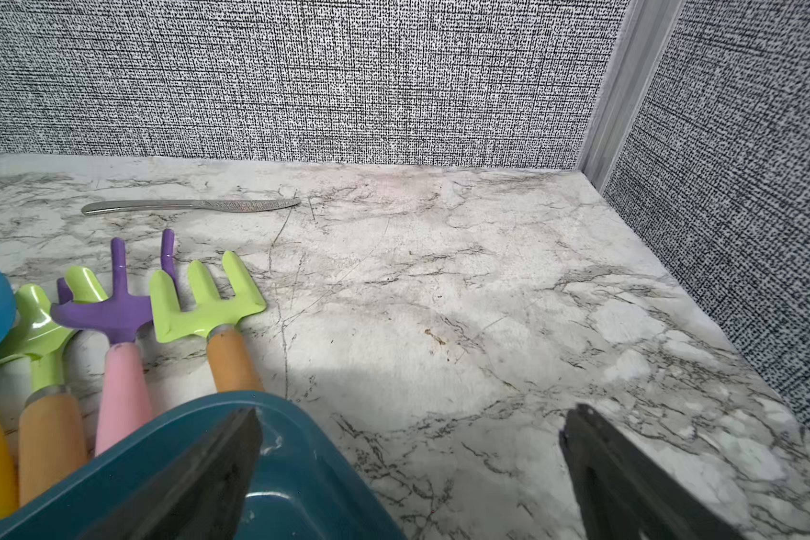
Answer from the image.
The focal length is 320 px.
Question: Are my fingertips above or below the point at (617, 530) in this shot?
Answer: above

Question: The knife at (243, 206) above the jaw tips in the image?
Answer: yes

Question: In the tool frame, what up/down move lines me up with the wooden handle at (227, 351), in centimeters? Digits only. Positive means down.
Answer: 6.2

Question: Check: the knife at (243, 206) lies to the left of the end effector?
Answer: yes

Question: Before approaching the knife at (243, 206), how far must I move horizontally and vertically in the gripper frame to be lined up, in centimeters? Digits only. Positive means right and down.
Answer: (-19.7, 4.1)

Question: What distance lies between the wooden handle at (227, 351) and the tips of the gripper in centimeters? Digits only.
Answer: 16.3

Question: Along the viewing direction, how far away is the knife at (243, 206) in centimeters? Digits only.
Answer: 37.1

